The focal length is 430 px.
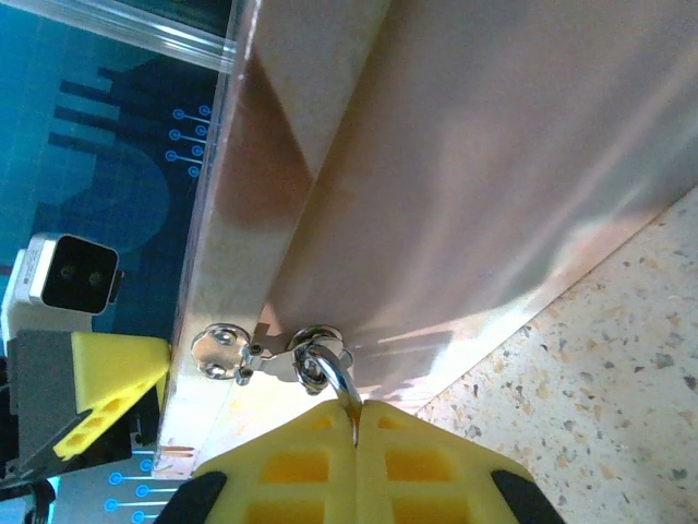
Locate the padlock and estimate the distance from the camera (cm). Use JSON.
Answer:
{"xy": [345, 384], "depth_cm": 9.0}

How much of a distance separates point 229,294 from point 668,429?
3.39 inches

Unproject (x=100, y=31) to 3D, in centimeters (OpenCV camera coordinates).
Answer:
(-39.5, -37.2, 66.8)

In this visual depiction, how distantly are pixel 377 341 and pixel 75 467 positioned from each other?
19.5 cm

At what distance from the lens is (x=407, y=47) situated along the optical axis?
0.052 meters

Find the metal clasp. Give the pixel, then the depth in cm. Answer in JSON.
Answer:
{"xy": [269, 357], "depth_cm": 10.1}

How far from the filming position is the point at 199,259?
0.074 meters

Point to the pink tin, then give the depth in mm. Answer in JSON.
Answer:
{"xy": [457, 163], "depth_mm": 67}

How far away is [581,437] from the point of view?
0.095m

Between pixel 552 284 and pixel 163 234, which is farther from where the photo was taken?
pixel 163 234

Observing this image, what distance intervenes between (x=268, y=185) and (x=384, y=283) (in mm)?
35

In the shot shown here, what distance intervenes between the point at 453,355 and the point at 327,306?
0.049 meters

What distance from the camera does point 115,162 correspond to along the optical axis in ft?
2.205

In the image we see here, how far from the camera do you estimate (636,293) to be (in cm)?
8.8

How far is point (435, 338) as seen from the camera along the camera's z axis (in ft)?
0.367

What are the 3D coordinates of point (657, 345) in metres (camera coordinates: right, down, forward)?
(0.060, 0.016, 0.083)

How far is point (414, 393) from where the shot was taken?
140 mm

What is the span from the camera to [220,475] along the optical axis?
63mm

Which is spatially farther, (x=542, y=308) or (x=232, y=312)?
(x=542, y=308)
